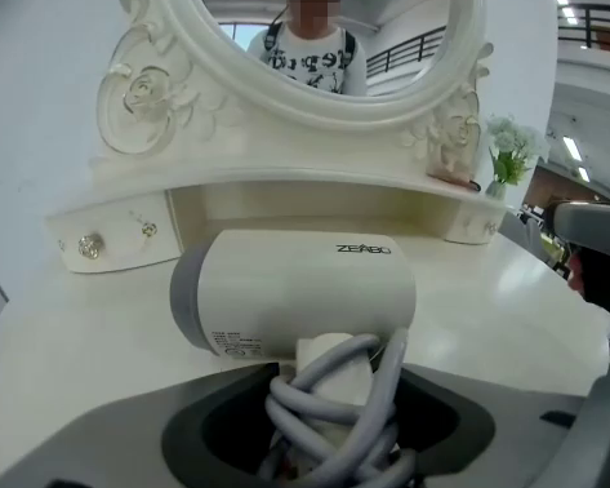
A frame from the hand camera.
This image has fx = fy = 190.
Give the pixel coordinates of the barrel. 294,287
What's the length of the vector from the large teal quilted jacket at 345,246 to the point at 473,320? No large teal quilted jacket in view.
